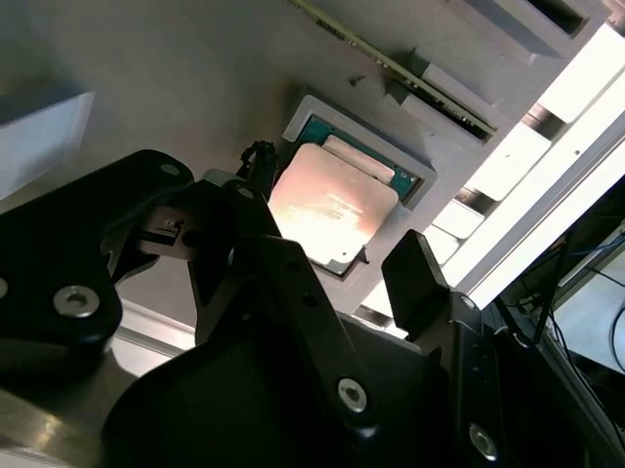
Which has the lower depth value, the spot at pixel x=208, y=401 or the spot at pixel x=165, y=353? Tell me briefly.
Answer:
It looks like the spot at pixel x=208, y=401 is nearer.
Which has the lower depth value, the spot at pixel x=239, y=228 or the spot at pixel x=467, y=53? Tell me briefly.
Answer:
It looks like the spot at pixel x=239, y=228 is nearer.
Which has the lower depth value, the spot at pixel x=212, y=354 or the spot at pixel x=517, y=161? Tell me briefly.
Answer:
It looks like the spot at pixel x=212, y=354 is nearer.
Estimate depth: the spot at pixel x=410, y=101. Give it in inches. Tell me briefly.
Answer:
I'd say 4.6 in.
What's the 3D distance the spot at pixel x=467, y=53 to the spot at pixel x=208, y=401, in inches? Tell me briefly.
Answer:
It's about 5.2 in.
Tell me how far it is between the spot at pixel x=517, y=161 and the spot at pixel x=410, y=101. Give it in inches. Tell me briefly.
Answer:
Roughly 2.8 in.
